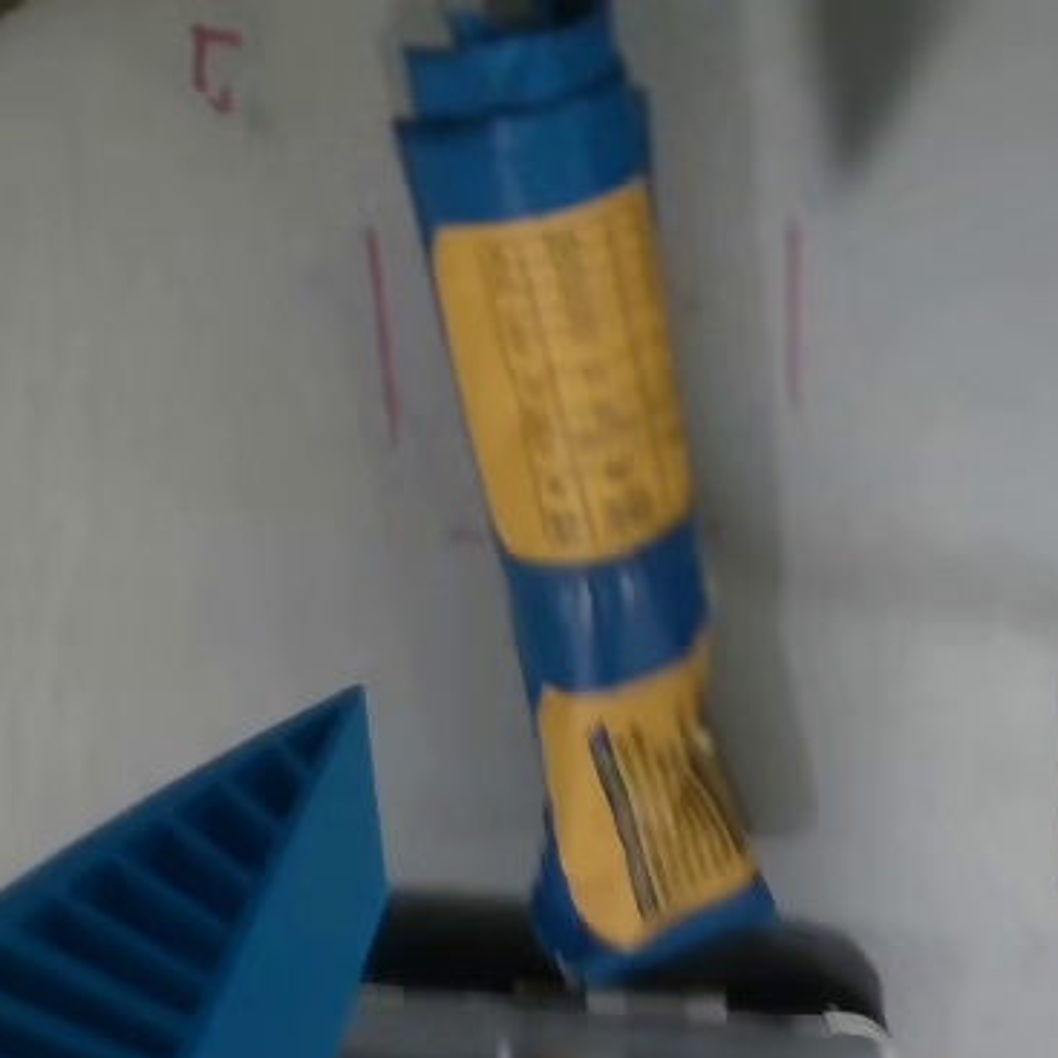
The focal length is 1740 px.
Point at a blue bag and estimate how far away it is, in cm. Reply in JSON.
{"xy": [583, 491], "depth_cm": 25.2}
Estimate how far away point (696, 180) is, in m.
0.269
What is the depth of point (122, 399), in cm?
28.3
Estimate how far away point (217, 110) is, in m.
0.264
